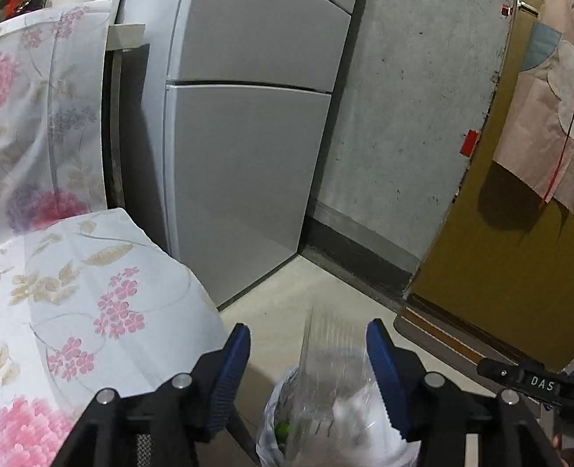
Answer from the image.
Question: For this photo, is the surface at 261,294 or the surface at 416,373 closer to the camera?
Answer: surface at 416,373

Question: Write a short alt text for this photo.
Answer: A gripper's black fingers reach toward a floor beside a flower-patterned cover, a tall grey appliance and a brownish-yellow door.

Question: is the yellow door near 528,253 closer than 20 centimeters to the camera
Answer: No

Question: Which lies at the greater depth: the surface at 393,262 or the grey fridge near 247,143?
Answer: surface at 393,262

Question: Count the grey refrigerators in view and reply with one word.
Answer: One

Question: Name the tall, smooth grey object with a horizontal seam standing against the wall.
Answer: A refrigerator

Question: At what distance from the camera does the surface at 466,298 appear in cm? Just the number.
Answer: 69.9

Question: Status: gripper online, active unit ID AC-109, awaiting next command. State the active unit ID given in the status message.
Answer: The active unit ID is AC-109.

